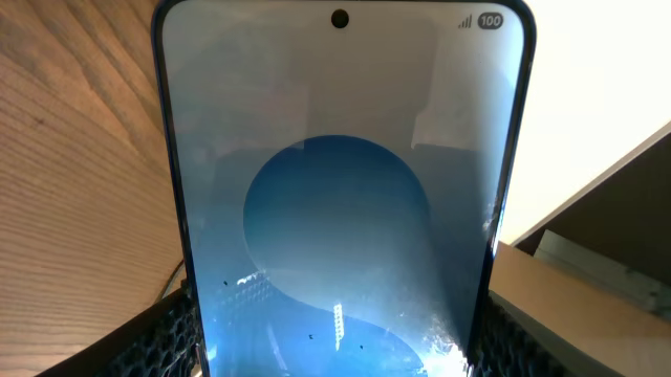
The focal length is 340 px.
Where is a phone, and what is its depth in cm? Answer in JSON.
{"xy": [343, 103], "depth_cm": 7.0}
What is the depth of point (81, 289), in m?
0.253
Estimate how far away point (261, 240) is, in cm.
8.0
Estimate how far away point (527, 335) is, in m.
0.068
